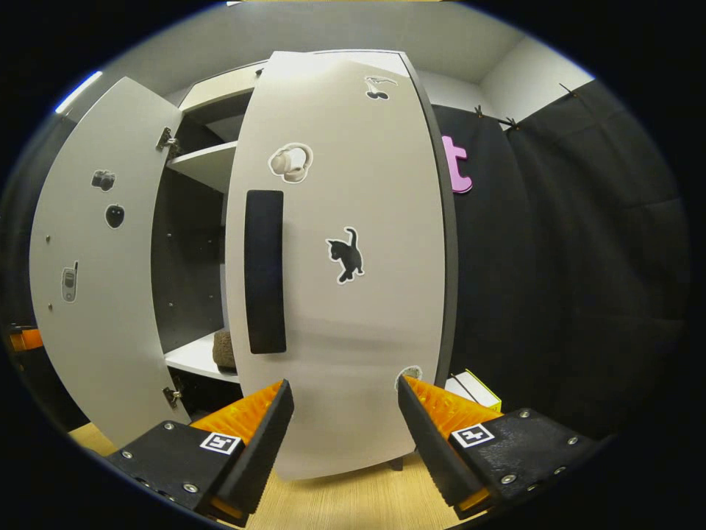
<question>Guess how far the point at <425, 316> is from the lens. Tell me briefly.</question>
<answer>Roughly 28.8 cm from the viewpoint.</answer>
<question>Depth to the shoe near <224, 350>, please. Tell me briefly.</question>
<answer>It's about 32.1 cm away.</answer>
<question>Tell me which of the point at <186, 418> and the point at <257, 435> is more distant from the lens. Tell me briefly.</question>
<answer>The point at <186, 418> sits farther back.</answer>
